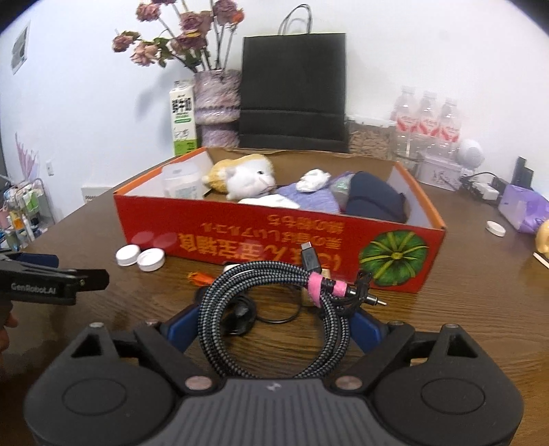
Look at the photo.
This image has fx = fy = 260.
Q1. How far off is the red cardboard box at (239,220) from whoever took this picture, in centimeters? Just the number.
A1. 21

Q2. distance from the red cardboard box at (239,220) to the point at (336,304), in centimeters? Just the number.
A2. 11

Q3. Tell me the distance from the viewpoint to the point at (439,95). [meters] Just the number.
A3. 0.47

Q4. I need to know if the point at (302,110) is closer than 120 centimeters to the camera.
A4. Yes.

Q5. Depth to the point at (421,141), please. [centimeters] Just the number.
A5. 50

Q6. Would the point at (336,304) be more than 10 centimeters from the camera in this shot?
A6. Yes.

